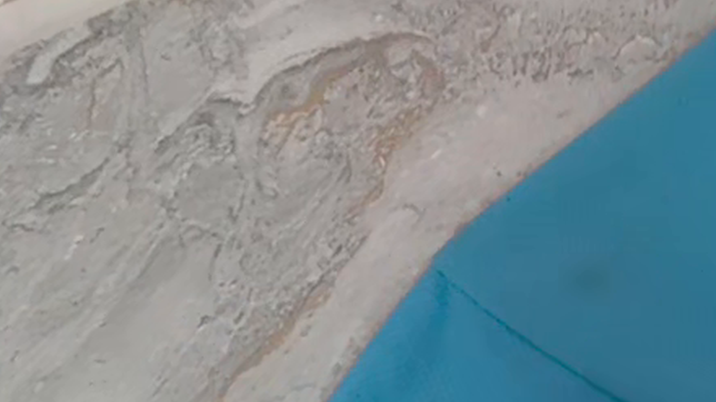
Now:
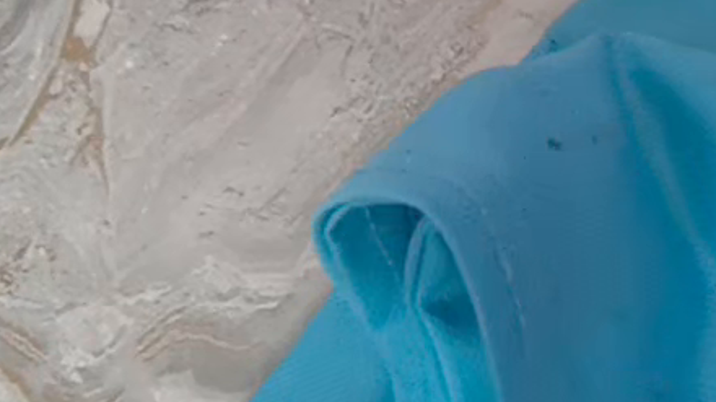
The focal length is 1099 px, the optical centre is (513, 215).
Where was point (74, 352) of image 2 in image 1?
out of view
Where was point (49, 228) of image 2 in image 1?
out of view
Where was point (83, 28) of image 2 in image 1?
out of view
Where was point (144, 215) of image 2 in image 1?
out of view
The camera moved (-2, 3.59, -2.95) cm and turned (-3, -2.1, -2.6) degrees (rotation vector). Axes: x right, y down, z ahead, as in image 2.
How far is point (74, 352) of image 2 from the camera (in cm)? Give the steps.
In image 1: out of view, so can't triangulate
Depth ≈ 32.2 cm
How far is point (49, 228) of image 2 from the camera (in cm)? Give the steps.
In image 1: out of view, so can't triangulate
Depth ≈ 33.5 cm
